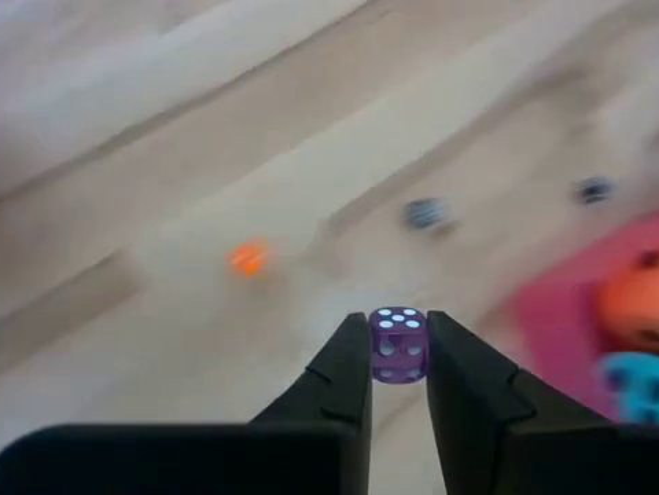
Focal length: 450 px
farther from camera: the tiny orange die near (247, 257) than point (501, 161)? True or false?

False.

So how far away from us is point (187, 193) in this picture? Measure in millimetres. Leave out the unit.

242

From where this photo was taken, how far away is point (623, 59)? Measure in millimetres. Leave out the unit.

335

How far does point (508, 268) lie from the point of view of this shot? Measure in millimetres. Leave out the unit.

292

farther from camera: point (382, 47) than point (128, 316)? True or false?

True.

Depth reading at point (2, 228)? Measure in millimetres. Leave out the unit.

220

